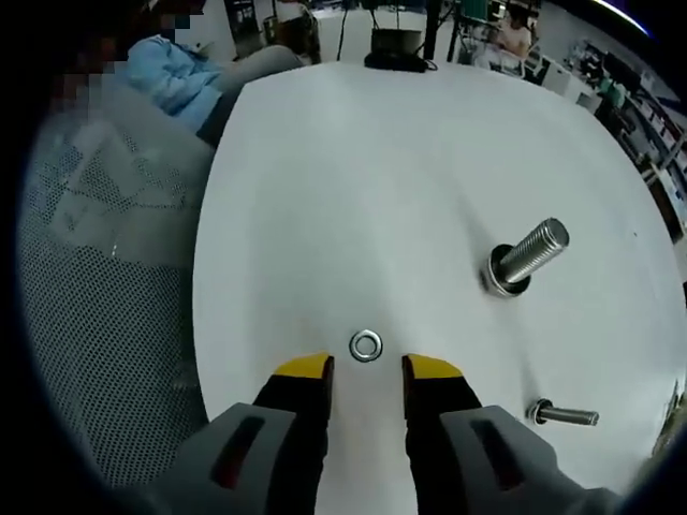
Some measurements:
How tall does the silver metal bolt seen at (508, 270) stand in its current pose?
6.6 centimetres.
